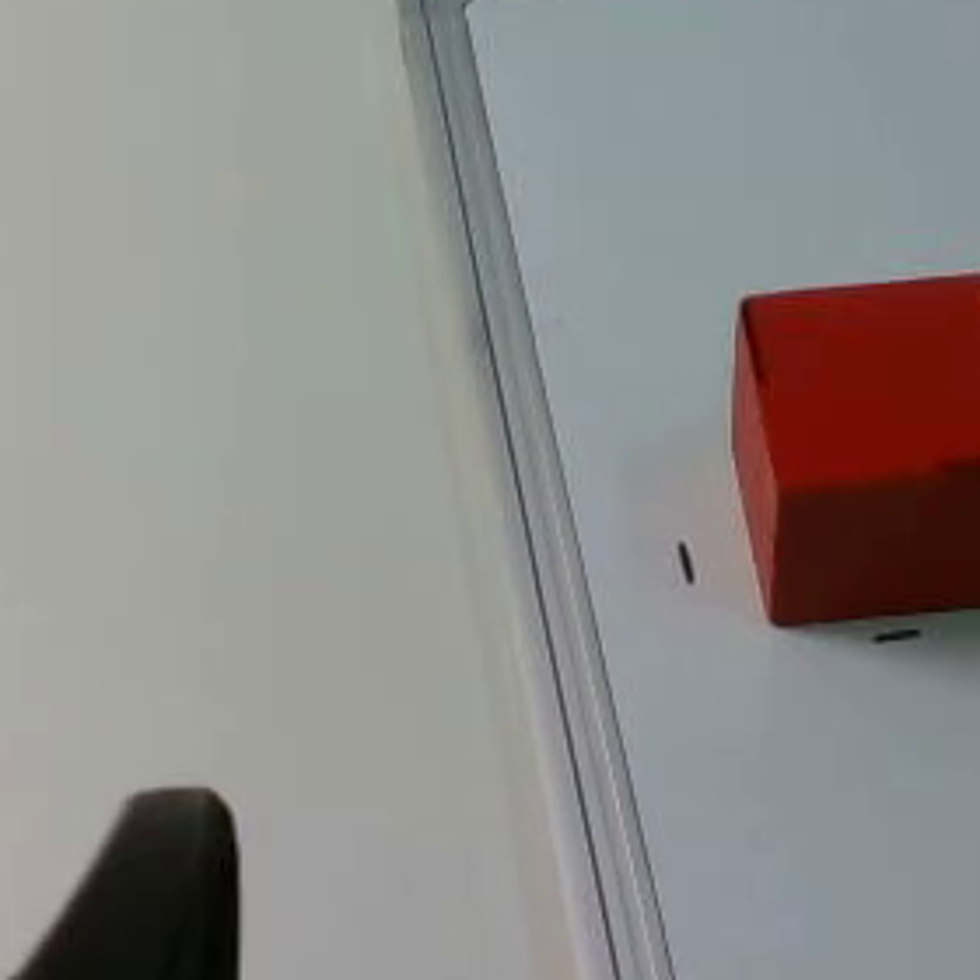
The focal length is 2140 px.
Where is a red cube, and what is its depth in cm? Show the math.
Pixel: (887, 446)
Opposite edges: (870, 285), (904, 613)
Apparent size = sqrt((904 - 870)^2 + (613 - 285)^2) = 330 px
Actual size: about 6.8 cm
Distance from the camera = focal length * actual size / apparent size = 2140 * 6.8 / 330 = 44.1 cm
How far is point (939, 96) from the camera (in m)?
0.550
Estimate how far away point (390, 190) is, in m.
0.548
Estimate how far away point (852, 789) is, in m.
0.423
